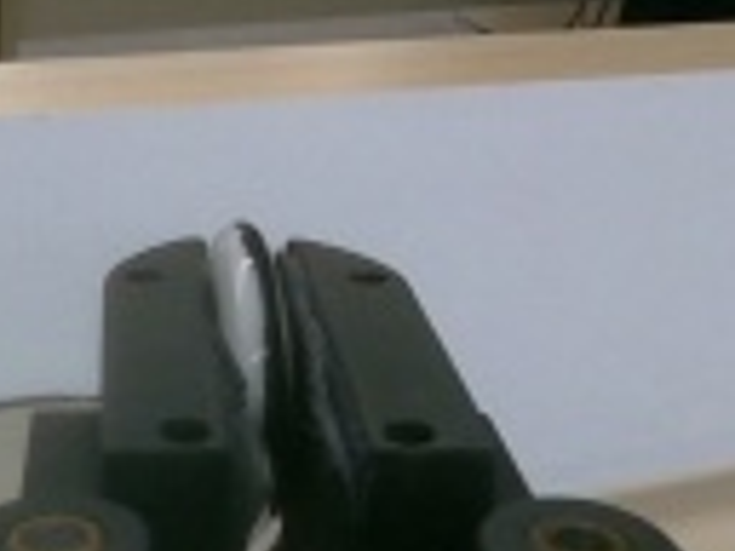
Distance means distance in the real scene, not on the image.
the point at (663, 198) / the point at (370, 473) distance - 39 centimetres
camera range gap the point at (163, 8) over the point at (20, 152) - 117 centimetres
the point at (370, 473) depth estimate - 8 centimetres
